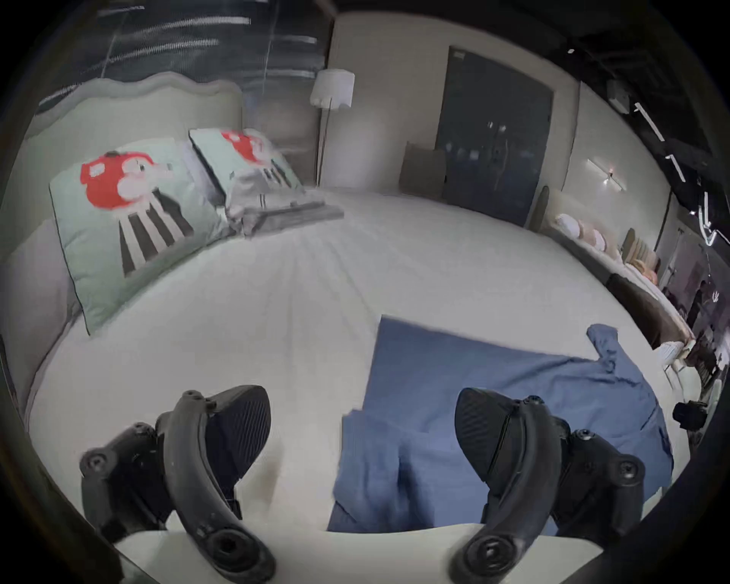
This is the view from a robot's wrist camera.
the surface at (350, 478) z-depth:
0.133 m
T-shirt in frame:
Yes
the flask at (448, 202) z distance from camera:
Not in frame
